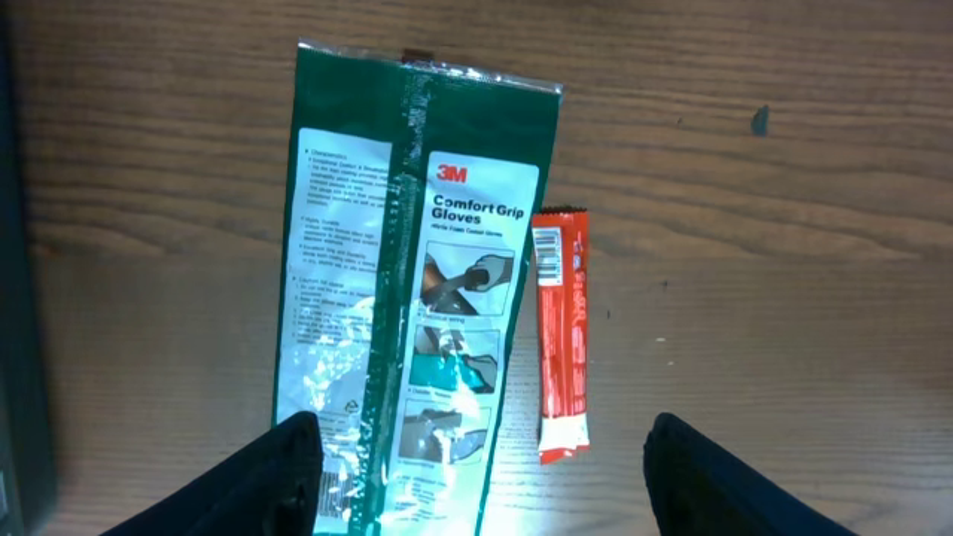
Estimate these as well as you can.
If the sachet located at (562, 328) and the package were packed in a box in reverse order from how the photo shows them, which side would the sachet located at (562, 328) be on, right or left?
Left.
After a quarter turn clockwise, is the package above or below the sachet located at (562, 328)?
Above.
